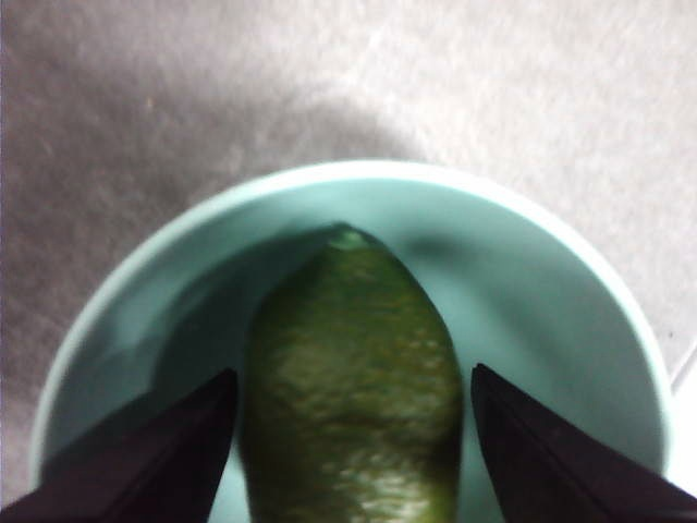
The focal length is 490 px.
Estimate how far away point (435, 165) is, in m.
0.149
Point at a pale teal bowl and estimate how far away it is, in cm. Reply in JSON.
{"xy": [545, 306], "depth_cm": 11.5}
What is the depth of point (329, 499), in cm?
9.2
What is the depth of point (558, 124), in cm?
15.4
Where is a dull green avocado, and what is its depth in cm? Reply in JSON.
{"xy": [349, 381], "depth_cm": 9.5}
